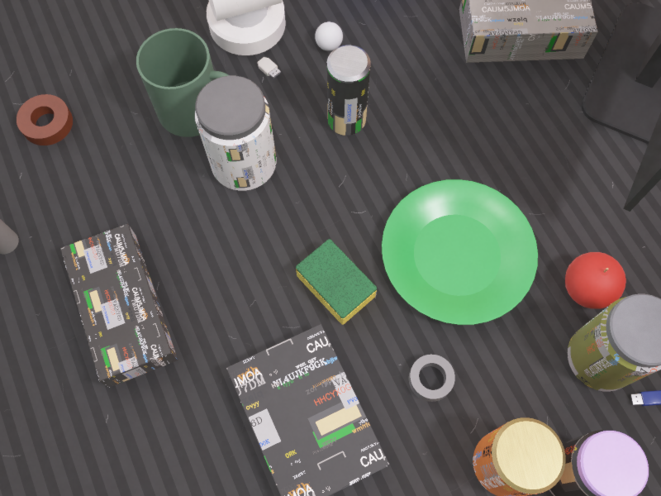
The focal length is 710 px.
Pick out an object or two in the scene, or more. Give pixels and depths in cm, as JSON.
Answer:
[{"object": "jar", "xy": [602, 466], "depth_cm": 68.8}, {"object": "box", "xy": [117, 306], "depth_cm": 83.9}, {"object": "can", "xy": [520, 459], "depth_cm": 70.8}]

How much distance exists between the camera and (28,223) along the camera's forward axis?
3.025 ft

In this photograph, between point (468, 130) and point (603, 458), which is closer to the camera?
point (603, 458)

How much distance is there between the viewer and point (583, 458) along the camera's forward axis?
27.18 inches

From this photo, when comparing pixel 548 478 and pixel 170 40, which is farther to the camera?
pixel 170 40

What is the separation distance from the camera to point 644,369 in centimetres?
73.0

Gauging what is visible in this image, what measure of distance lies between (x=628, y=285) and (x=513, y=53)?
14.09 inches

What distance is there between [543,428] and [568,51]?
0.551 metres

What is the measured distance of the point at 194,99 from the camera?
89.6 centimetres

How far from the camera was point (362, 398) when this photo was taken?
83.9 centimetres

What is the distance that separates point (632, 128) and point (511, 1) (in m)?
0.240

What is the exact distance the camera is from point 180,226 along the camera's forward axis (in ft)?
3.020

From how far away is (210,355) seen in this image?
2.815ft

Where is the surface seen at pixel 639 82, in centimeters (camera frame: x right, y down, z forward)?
(43.0, -23.1, 98.7)

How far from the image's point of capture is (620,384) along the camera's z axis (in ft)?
2.614

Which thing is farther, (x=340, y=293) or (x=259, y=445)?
(x=340, y=293)

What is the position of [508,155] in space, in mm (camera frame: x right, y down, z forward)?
(241, -125, 958)

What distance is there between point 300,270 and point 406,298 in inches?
5.28
